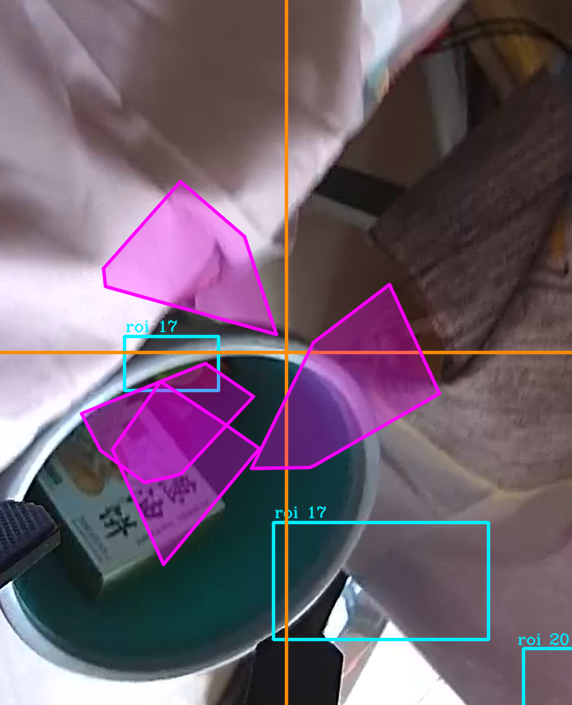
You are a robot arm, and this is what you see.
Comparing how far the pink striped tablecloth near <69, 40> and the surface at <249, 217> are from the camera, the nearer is the pink striped tablecloth near <69, 40>.
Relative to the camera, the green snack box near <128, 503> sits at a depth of 0.393 metres.
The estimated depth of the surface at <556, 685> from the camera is 0.514 metres.
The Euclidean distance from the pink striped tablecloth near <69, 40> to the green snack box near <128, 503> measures 0.300 metres.
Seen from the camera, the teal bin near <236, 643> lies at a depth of 0.404 metres.
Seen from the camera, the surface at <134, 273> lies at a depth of 0.191 metres.
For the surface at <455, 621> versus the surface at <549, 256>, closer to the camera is the surface at <549, 256>.
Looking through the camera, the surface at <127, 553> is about 0.372 metres away.
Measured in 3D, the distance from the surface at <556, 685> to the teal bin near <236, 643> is 0.320 metres.
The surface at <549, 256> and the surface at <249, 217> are 0.250 metres apart.
